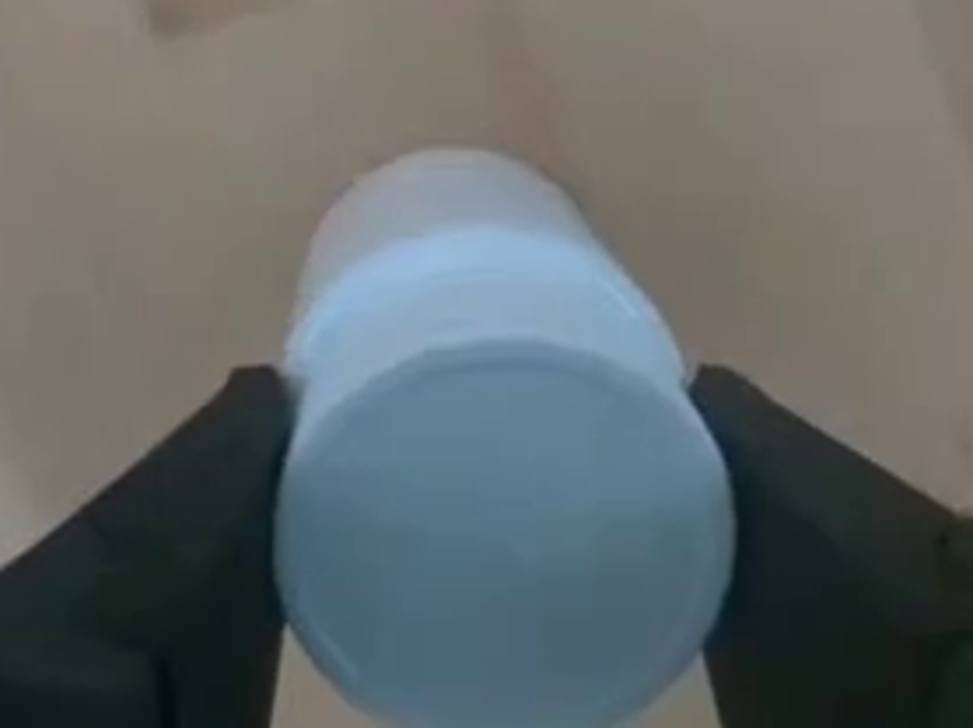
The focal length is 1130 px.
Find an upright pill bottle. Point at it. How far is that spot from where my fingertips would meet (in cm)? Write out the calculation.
Where the fingertips would meet: at (476, 435), depth ≈ 10.9 cm
Upright pill bottle: at (495, 463), depth ≈ 8.5 cm
Forward = object depth − fingertip depth = 8.5 − 10.9 = -2.4 cm
Right of the fingertips ≈ -0.1 cm
Down from the fingertips ≈ -0.2 cm
Total distance = √(forward² + right² + down²) = √((-2.4)² + (-0.1)² + (-0.2)²) = 2.4 cm
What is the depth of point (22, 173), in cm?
17.1
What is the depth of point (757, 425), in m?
0.087
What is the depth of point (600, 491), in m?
0.085
